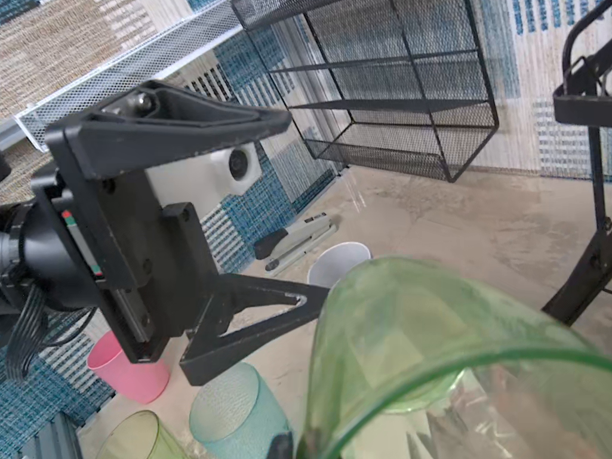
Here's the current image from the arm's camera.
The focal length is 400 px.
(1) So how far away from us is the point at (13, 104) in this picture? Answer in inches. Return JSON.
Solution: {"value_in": 23.1}
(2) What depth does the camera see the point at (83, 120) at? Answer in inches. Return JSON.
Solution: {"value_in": 5.9}
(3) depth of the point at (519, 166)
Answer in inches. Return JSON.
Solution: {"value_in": 25.5}
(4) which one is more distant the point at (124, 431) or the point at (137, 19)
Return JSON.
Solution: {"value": "point at (137, 19)"}
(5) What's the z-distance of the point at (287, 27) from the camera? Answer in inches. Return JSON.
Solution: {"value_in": 31.3}
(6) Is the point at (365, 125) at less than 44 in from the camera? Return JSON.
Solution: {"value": true}
